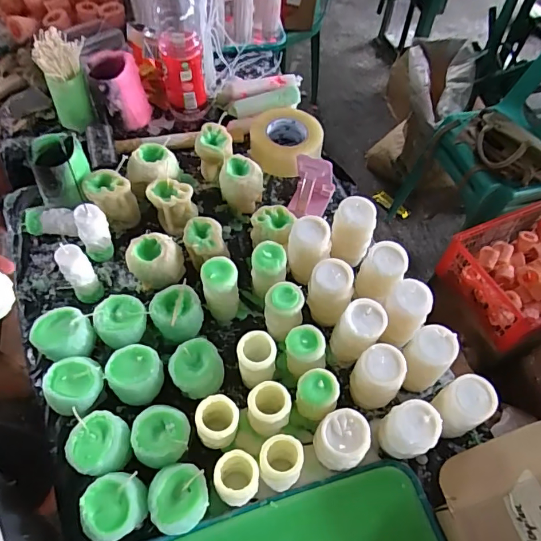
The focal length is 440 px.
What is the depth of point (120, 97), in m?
0.792
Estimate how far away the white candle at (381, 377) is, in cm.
60.1
